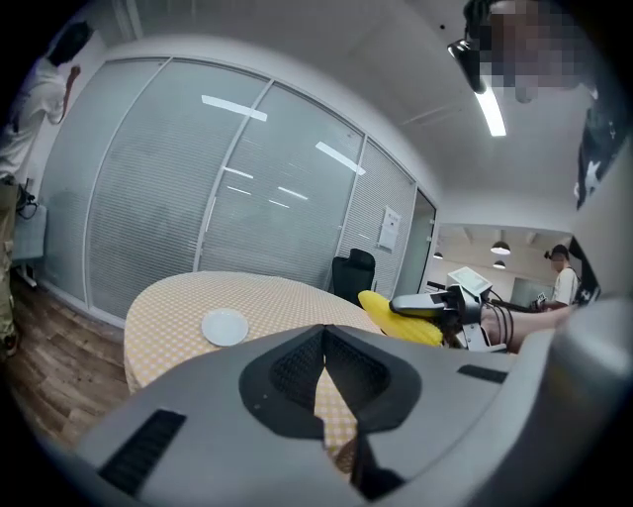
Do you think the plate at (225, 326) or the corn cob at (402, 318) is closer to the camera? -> The corn cob.
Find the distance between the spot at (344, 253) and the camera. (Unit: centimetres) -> Approximately 143.8 centimetres.
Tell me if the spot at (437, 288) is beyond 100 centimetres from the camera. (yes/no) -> Yes.
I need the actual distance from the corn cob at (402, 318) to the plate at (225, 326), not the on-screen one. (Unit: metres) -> Approximately 0.417 metres.
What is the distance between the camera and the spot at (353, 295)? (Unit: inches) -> Approximately 52.2 inches.
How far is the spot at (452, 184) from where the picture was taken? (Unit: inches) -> Approximately 88.2 inches.
